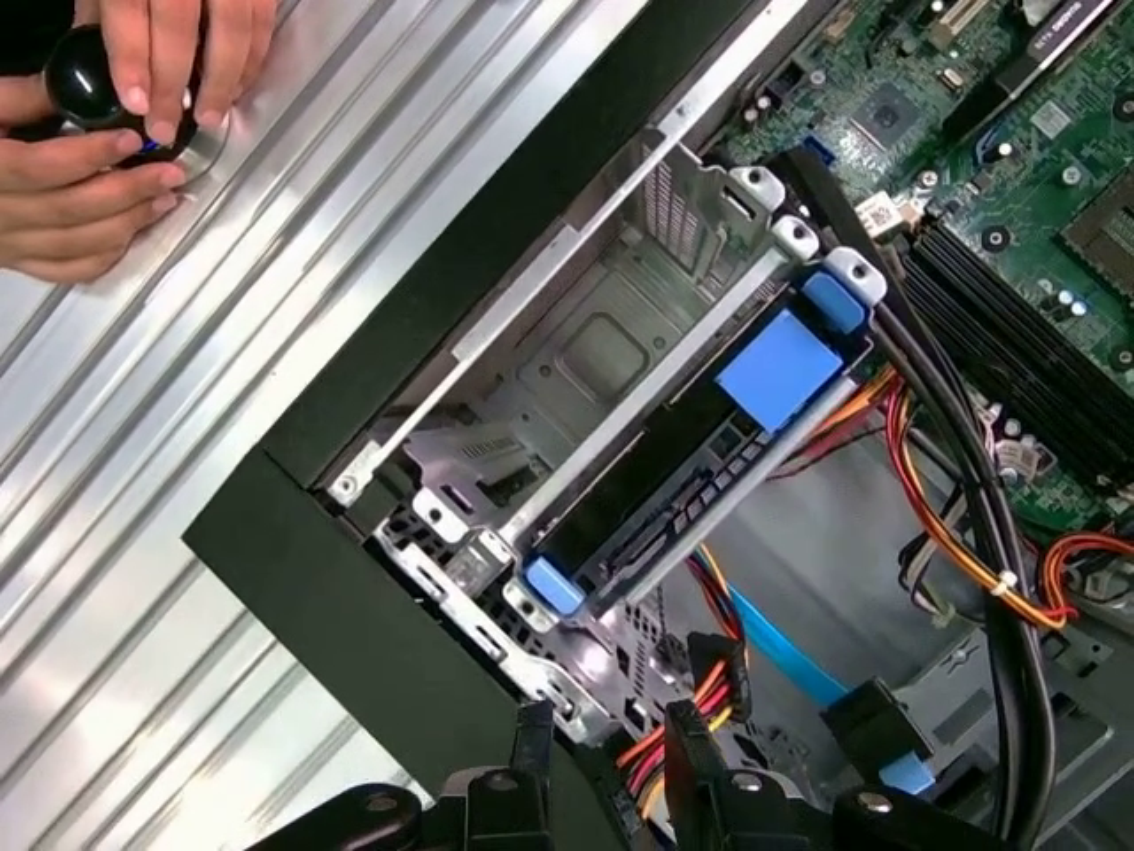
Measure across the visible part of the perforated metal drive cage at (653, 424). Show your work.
Real size ≈ 13.5 cm
Opposite edges: (464, 632), (818, 244)
Size in pixels = √((818 - 464)² + (632 - 244)²) = 525 px
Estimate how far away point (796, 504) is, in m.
0.337
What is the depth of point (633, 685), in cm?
24.9
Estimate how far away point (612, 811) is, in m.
0.170
